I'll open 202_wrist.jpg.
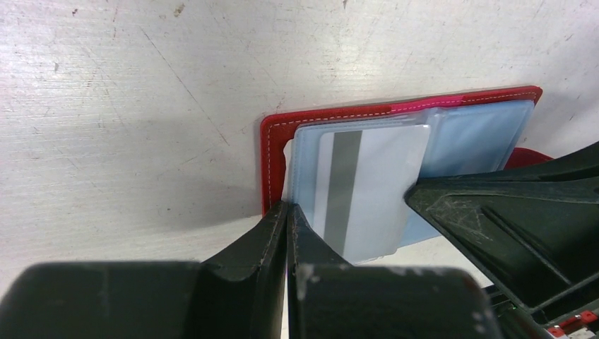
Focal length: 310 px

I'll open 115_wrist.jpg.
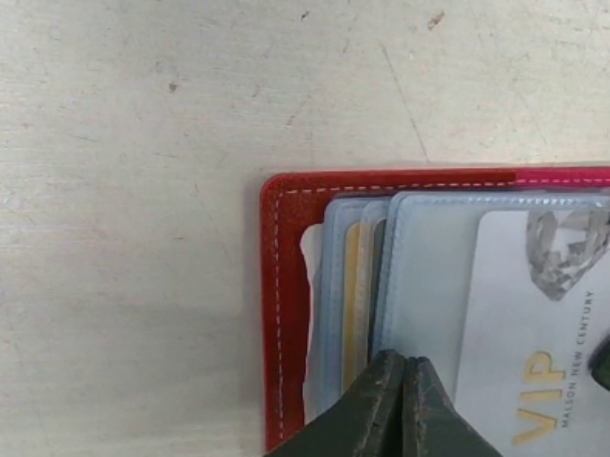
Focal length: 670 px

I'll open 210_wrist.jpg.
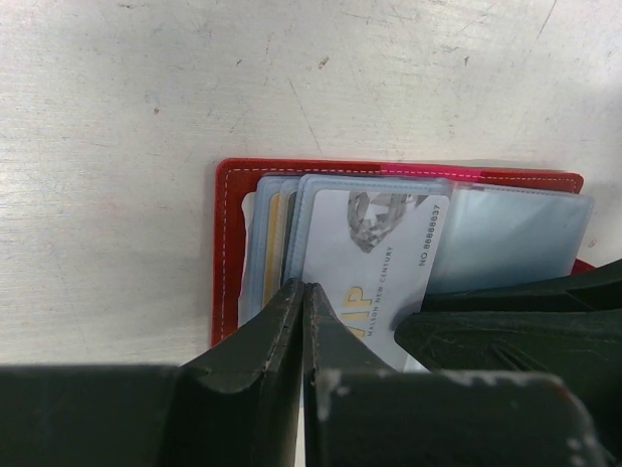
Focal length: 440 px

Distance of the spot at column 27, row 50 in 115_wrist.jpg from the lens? Judging by eye, the spot at column 27, row 50 in 115_wrist.jpg is 4.8 inches from the camera.
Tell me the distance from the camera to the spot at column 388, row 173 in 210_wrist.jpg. Along the camera's viewing axis, the spot at column 388, row 173 in 210_wrist.jpg is 6.3 inches out.
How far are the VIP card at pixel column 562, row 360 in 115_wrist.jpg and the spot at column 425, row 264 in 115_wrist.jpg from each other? The spot at column 425, row 264 in 115_wrist.jpg lies at a distance from the VIP card at pixel column 562, row 360 in 115_wrist.jpg of about 1.9 inches.
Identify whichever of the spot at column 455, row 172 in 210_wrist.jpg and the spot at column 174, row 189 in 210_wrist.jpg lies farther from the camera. Comparing the spot at column 455, row 172 in 210_wrist.jpg with the spot at column 174, row 189 in 210_wrist.jpg, the object at greater depth is the spot at column 455, row 172 in 210_wrist.jpg.
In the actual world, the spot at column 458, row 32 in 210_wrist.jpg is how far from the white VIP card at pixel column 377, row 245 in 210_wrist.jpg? Measured point to point, the spot at column 458, row 32 in 210_wrist.jpg and the white VIP card at pixel column 377, row 245 in 210_wrist.jpg are 3.1 inches apart.
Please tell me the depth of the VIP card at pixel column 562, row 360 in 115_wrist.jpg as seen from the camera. The distance between the lens and the VIP card at pixel column 562, row 360 in 115_wrist.jpg is 6.3 inches.
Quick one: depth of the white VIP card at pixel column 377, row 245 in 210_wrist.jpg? Relative to the camera, the white VIP card at pixel column 377, row 245 in 210_wrist.jpg sits at a depth of 6.1 inches.
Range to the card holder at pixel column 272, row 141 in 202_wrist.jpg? The card holder at pixel column 272, row 141 in 202_wrist.jpg is at a depth of 5.0 inches.
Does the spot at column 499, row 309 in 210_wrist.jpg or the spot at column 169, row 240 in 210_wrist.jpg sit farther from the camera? When the spot at column 499, row 309 in 210_wrist.jpg and the spot at column 169, row 240 in 210_wrist.jpg are compared by camera distance, the farther is the spot at column 499, row 309 in 210_wrist.jpg.
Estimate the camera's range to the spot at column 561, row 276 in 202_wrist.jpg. The spot at column 561, row 276 in 202_wrist.jpg is at a depth of 5.5 inches.
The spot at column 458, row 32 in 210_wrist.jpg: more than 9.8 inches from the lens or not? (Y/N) N.
